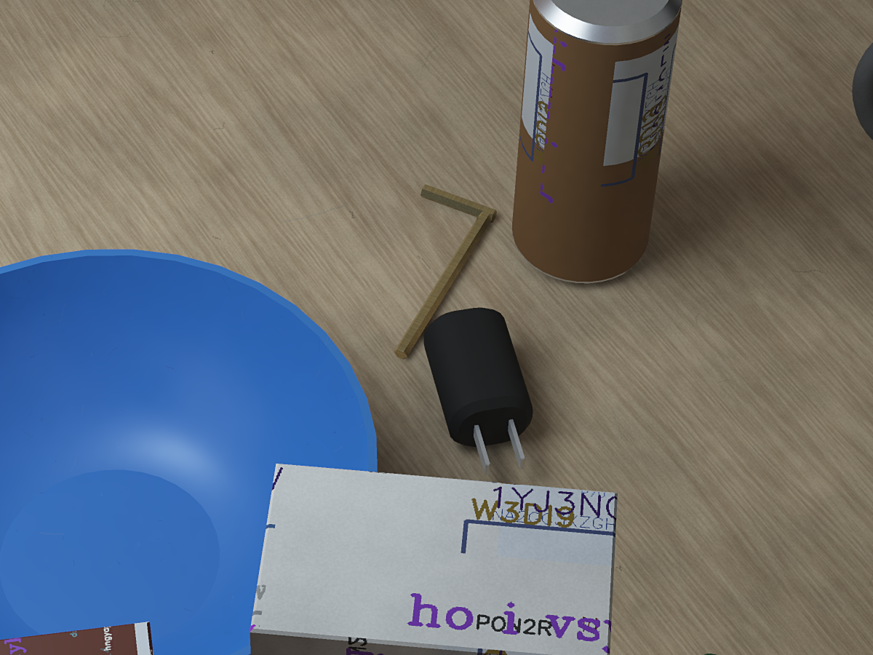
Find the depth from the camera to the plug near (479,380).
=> 91.2 centimeters.
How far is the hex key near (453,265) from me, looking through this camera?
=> 97.5 centimeters.
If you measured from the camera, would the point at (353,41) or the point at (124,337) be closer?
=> The point at (124,337).
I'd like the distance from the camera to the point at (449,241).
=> 98.9 centimeters.
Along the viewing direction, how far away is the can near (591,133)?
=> 91.0 centimeters.
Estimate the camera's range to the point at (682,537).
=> 90.3 centimeters.
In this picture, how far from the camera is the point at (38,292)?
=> 90.1 centimeters.
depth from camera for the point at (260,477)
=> 89.8 centimeters.
